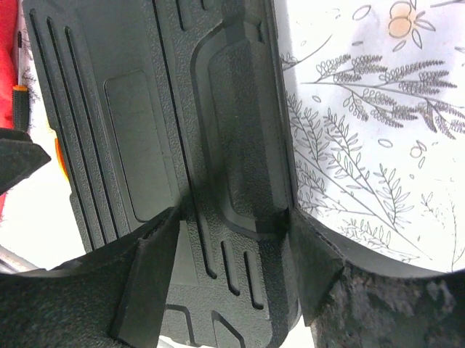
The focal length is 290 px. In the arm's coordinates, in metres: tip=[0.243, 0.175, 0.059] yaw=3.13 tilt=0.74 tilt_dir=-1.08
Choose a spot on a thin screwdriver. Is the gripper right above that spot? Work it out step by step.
Thin screwdriver: pixel (19, 90)
Spot straight below the gripper: (233, 212)
Offset right in the image ≈ -0.240 m
Offset up in the image ≈ 0.071 m
Image right, in the arm's axes = (cos(yaw), sin(yaw)) = (cos(3.13), sin(3.13)) = (-1.000, 0.012)
Image up, in the arm's axes = (-sin(yaw), cos(yaw)) = (-0.012, -1.000)
Move = offset right · image right + offset up · image up = -0.240 · (-1.000, 0.012) + 0.071 · (-0.012, -1.000) = (0.239, -0.074) m
Goal = tip + move = (0.243, 0.175) + (0.239, -0.074) = (0.482, 0.101) m
Length of the move = √(0.239² + (-0.074)²) = 0.250 m
Lined up (within 0.02 m)? 0.250 ≥ 0.02, so no
